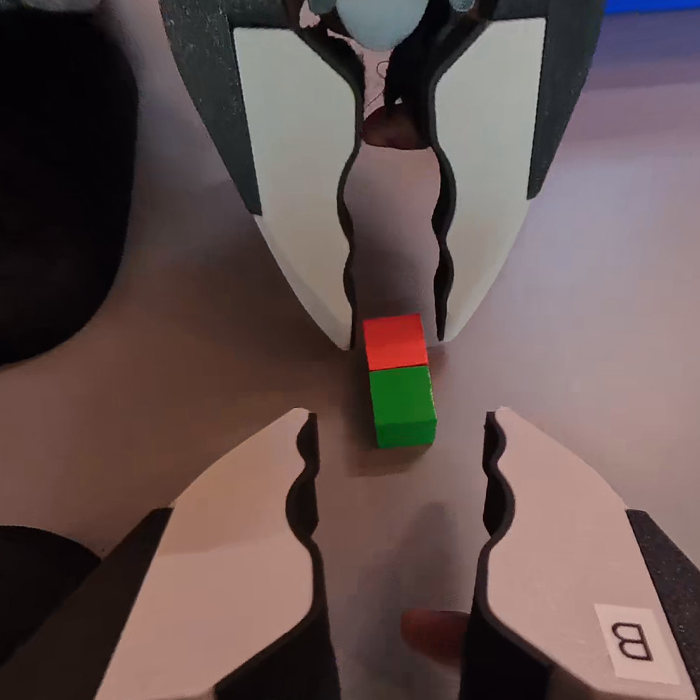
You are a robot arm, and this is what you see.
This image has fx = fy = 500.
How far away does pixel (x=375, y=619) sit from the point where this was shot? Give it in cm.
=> 14.4cm
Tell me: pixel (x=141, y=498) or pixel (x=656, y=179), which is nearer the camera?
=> pixel (x=141, y=498)
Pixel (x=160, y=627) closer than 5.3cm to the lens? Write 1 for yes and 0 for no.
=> 0
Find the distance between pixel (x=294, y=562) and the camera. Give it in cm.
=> 7.7cm
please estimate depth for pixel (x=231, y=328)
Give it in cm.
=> 20.8cm
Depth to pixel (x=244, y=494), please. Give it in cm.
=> 9.4cm
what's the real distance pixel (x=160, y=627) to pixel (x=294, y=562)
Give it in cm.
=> 2.1cm
